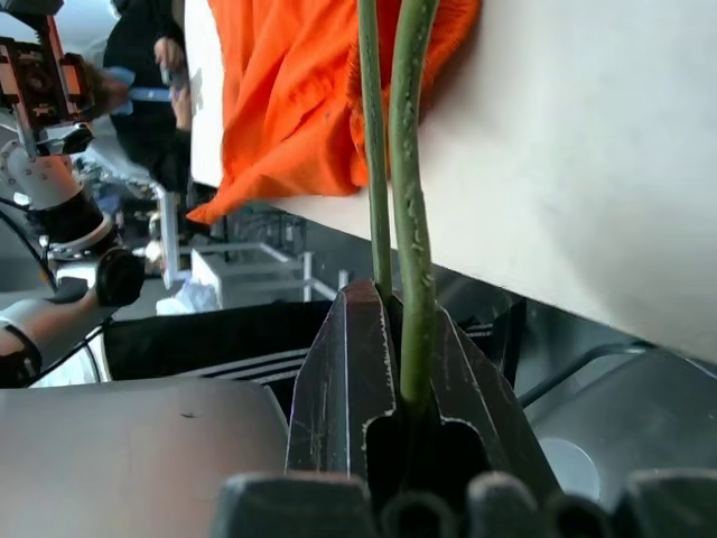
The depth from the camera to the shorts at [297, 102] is 23.9 centimetres.
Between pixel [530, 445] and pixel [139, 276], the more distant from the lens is pixel [139, 276].
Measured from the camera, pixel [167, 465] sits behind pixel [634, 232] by 13.8 centimetres.
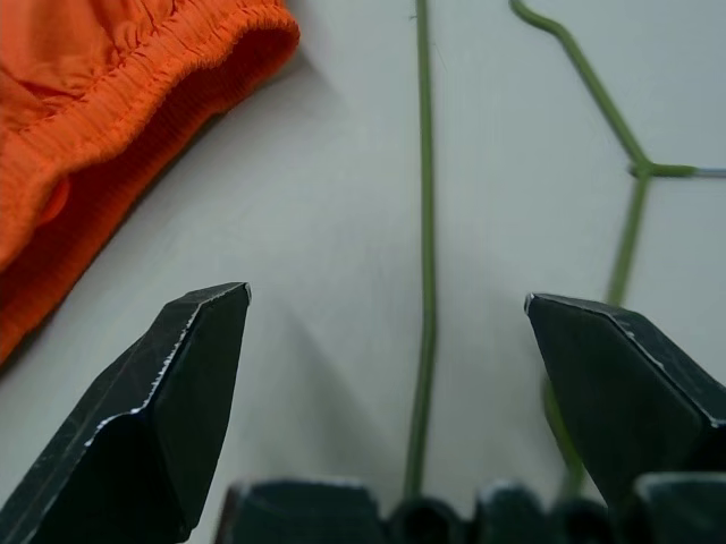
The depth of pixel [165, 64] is 14.4 centimetres.
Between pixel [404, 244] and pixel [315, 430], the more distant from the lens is pixel [404, 244].
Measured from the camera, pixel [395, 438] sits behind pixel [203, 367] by 5.2 centimetres.
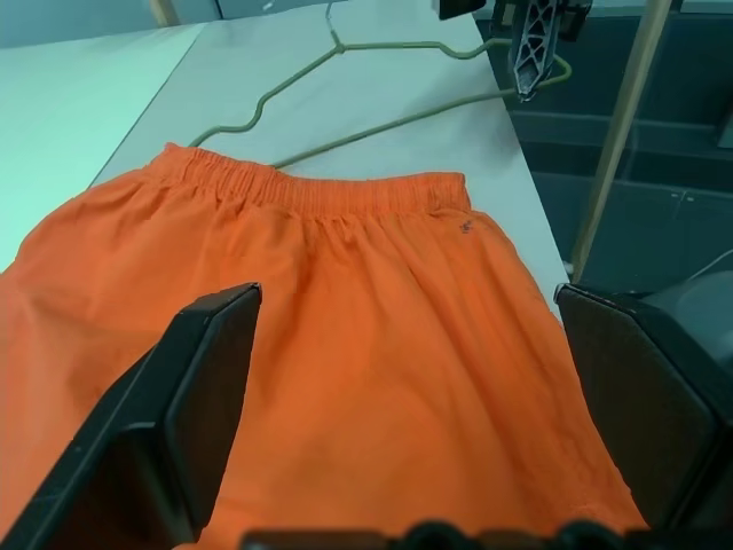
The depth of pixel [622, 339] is 8.0 centimetres.
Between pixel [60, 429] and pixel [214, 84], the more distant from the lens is pixel [214, 84].
